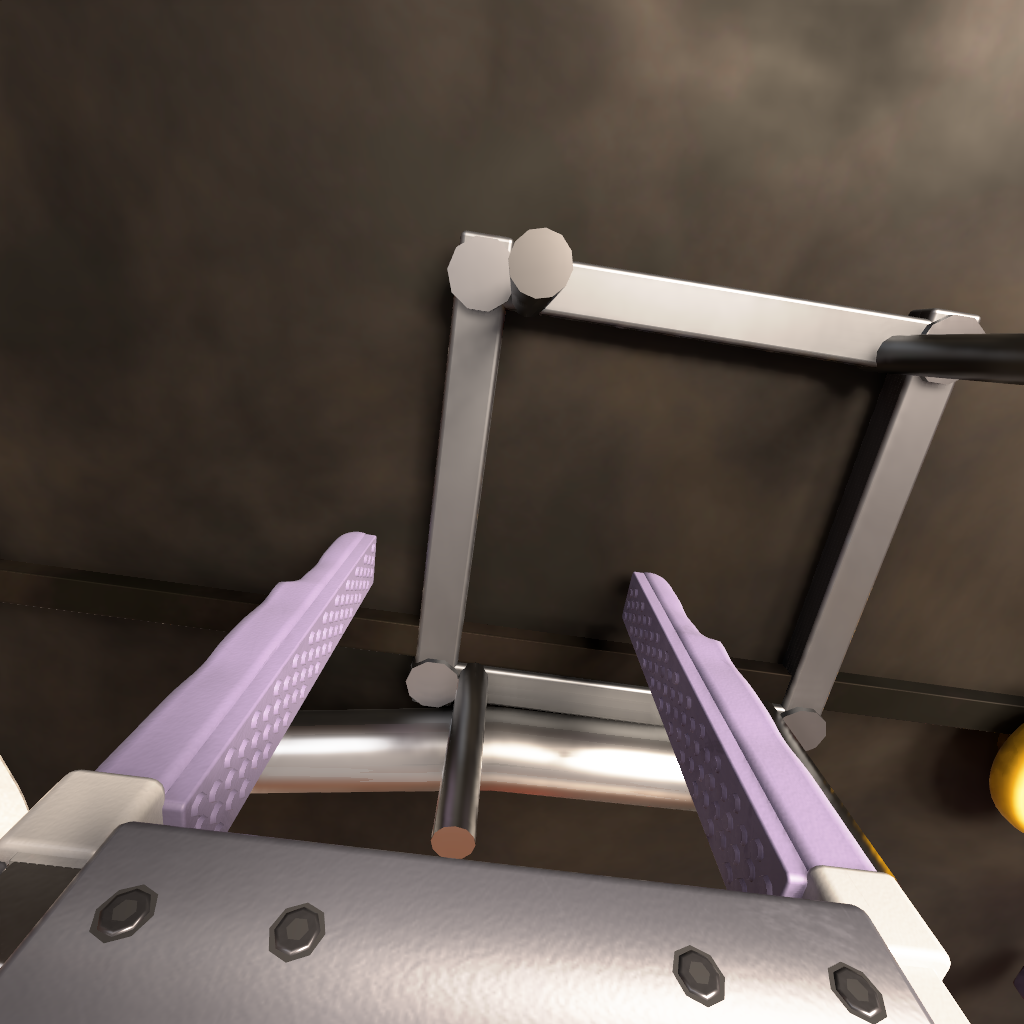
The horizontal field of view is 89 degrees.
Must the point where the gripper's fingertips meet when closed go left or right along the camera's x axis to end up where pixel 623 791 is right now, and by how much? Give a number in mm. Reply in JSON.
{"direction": "right", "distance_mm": 39}

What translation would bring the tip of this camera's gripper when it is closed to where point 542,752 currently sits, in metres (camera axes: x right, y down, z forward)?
(0.013, 0.056, -0.001)

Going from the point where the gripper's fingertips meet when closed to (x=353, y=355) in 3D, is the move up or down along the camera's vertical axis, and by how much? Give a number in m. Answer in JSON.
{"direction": "up", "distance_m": 0.066}

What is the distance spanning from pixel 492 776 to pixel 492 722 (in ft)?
0.052

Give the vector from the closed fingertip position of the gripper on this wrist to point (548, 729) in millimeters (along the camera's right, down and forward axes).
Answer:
(15, 50, 4)

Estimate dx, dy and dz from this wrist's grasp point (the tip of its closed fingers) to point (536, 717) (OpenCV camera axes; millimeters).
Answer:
(11, 48, 8)

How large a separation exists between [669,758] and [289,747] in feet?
0.404

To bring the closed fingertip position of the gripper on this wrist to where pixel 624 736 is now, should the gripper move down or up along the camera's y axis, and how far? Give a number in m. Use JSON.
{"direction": "down", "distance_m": 0.054}

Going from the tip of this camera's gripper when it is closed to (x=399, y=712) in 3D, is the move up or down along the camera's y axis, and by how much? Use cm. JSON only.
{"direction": "down", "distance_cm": 4.7}

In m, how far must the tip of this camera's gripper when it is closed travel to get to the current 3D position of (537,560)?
0.013

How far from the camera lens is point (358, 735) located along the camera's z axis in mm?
169

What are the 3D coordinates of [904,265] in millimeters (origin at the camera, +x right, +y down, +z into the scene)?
(108, -68, 143)

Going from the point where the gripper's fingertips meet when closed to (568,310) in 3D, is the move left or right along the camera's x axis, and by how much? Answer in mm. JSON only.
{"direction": "right", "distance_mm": 18}

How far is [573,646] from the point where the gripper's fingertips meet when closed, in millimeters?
34

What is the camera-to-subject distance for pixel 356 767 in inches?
6.51

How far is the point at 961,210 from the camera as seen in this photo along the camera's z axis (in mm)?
139

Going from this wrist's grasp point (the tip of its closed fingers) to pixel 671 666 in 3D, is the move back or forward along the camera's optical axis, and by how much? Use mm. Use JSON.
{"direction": "back", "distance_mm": 44}

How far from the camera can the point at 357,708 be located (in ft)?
0.625

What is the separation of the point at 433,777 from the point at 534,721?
36 millimetres

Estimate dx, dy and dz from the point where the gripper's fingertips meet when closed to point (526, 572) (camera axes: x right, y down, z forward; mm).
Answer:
(8, -1, 6)
